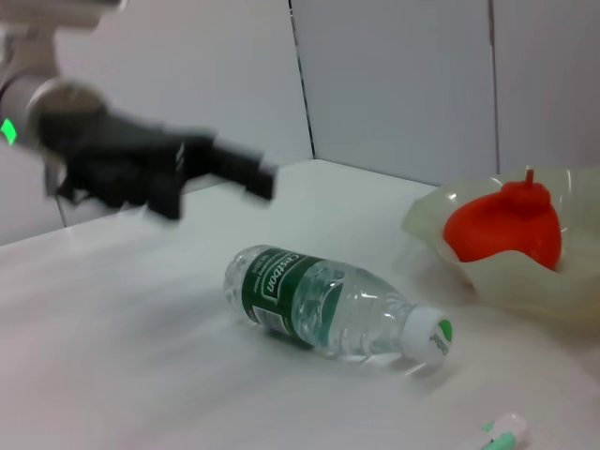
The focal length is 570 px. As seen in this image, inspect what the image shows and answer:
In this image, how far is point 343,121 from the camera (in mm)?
856

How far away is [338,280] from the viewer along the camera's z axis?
1.236 ft

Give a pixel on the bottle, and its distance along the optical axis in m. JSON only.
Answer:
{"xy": [323, 304], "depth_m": 0.370}

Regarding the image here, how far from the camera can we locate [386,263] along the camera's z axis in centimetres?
52.5

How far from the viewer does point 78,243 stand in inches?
28.78

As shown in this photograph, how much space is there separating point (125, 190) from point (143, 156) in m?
0.025

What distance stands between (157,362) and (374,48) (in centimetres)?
49.7

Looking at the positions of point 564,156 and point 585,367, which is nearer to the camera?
point 585,367

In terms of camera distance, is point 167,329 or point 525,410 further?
point 167,329

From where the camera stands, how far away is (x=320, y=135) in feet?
3.059

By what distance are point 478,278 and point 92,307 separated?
0.354 meters

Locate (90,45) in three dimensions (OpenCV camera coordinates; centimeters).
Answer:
(-28.9, -24.2, 76.8)

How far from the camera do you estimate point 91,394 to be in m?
0.401

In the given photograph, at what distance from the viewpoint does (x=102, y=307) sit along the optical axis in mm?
534

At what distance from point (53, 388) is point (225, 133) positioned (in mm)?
544

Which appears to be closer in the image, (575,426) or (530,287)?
(575,426)

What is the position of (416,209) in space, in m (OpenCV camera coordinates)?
(0.095, -0.014, 0.489)

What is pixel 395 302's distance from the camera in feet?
1.172
